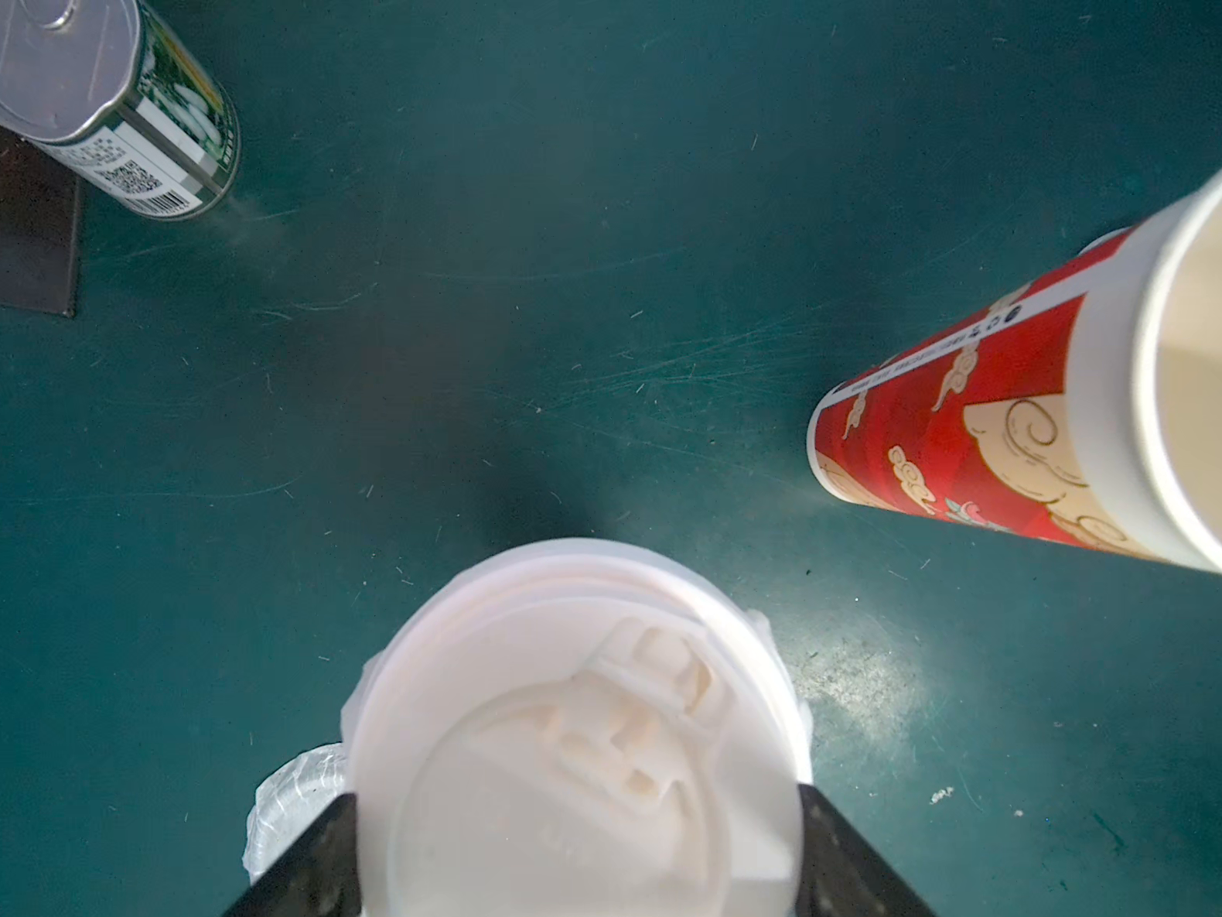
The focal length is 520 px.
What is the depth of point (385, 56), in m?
0.251
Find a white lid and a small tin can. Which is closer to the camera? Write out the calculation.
White lid: pixel (576, 733), depth ≈ 8.2 cm
Small tin can: pixel (81, 72), depth ≈ 19.4 cm
Depths: 8.2 < 19.4
Closer to the camera: white lid
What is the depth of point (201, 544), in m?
0.266
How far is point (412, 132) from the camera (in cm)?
25.3
